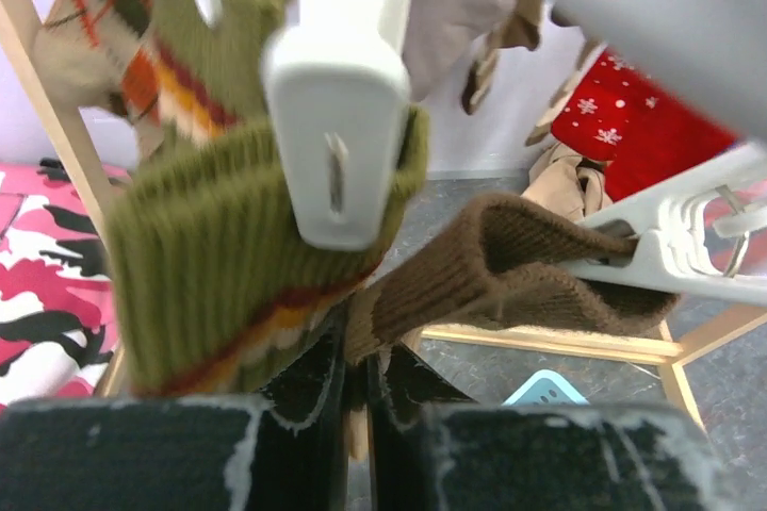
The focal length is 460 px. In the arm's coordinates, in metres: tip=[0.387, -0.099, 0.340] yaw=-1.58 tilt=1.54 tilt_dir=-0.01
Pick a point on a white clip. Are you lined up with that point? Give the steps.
White clip: pixel (329, 103)
Where the gripper would land if it went straight down: (312, 497)
Offset right in the picture ≈ -0.016 m (as if seen from straight overhead; perspective puts the point's pixel right of the landing spot)
Offset up in the picture ≈ -0.028 m (as if seen from straight overhead; perspective puts the point's pixel above the landing spot)
Picture right, in the arm's axes = (cos(yaw), sin(yaw)) = (cos(-1.58), sin(-1.58)) = (-0.009, -1.000)
Picture up, in the arm's axes = (-sin(yaw), cos(yaw)) = (1.000, -0.009)
Move = offset right × picture right + offset up × picture up = -0.016 × (-0.009, -1.000) + (-0.028) × (1.000, -0.009) = (-0.028, 0.016) m
New position = tip + move = (0.387, -0.099) + (-0.028, 0.016) = (0.359, -0.083) m
Distance to move = √((-0.028)² + 0.016²) = 0.032 m
Lined up (within 0.02 m)? 0.032 ≥ 0.02, so no
